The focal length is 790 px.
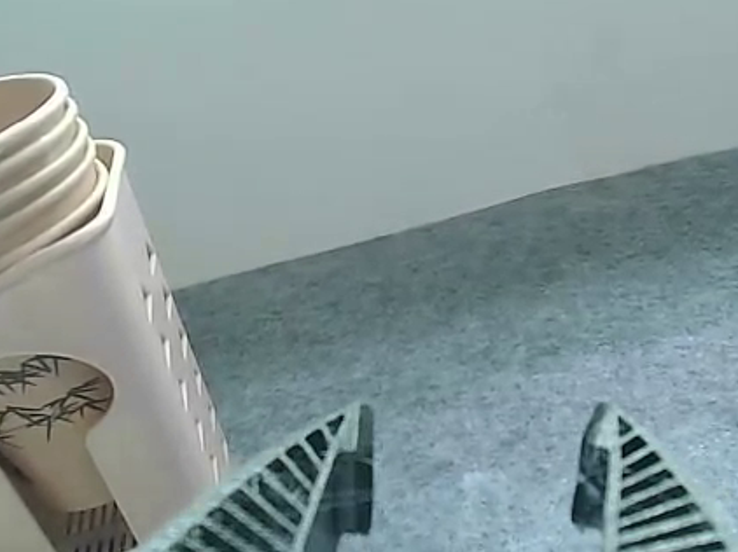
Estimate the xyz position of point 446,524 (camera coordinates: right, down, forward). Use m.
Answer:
(0.029, 0.094, 0.296)

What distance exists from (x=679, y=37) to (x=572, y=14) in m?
0.073

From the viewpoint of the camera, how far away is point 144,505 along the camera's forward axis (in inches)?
9.24

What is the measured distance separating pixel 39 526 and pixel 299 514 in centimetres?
15.4

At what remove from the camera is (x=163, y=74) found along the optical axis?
1.428ft

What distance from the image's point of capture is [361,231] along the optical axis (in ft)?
1.642

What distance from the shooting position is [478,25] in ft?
1.477

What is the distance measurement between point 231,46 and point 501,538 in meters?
0.292

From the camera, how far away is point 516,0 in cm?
44.7

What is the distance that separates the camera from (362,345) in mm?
407

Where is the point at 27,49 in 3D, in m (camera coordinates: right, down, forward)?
(-0.175, -0.116, 0.419)

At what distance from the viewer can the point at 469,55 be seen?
1.501 feet

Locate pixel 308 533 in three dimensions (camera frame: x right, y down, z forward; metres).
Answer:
(-0.008, 0.034, 0.104)

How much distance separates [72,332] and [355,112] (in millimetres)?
290

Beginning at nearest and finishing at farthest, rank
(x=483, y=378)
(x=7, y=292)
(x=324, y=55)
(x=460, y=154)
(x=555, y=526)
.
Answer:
(x=7, y=292) < (x=555, y=526) < (x=483, y=378) < (x=324, y=55) < (x=460, y=154)

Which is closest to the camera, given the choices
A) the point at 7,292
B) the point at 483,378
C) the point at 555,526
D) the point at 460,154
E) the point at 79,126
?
the point at 7,292

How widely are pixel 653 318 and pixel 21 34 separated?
0.347 meters

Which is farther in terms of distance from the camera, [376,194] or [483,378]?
[376,194]

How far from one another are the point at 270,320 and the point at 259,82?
0.437 ft

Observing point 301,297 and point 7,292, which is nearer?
point 7,292

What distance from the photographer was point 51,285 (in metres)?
0.196

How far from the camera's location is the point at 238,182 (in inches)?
18.56

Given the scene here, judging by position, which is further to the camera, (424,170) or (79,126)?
(424,170)
